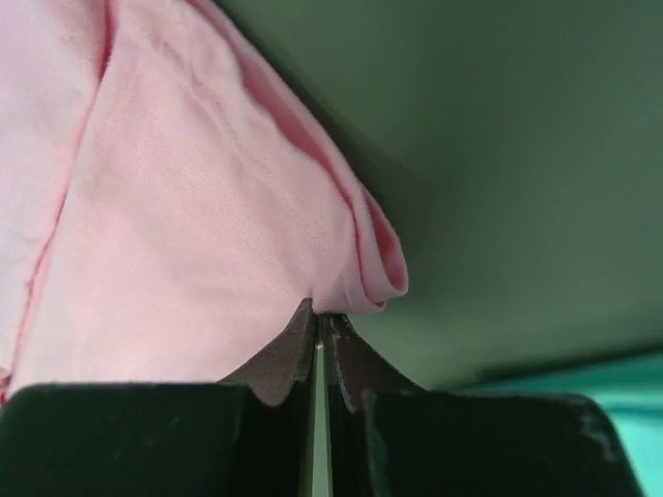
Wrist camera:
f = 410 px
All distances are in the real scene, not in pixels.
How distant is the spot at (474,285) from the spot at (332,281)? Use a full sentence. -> The 3D distance between the spot at (332,281) and the spot at (474,285) comes to 0.045 m.
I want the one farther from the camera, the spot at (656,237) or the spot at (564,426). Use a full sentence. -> Seen from the camera, of the spot at (656,237) and the spot at (564,426) the further one is the spot at (656,237).
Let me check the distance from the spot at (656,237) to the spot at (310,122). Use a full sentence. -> The Euclidean distance from the spot at (656,237) to the spot at (310,122) measures 0.094 m.
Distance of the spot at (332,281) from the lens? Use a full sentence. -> The z-distance from the camera to the spot at (332,281) is 0.133 m.
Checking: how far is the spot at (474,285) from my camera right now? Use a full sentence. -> The spot at (474,285) appears at a camera distance of 0.126 m.
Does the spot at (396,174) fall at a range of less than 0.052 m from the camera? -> no
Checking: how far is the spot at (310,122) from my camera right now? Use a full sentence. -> The distance from the camera to the spot at (310,122) comes out to 0.118 m.
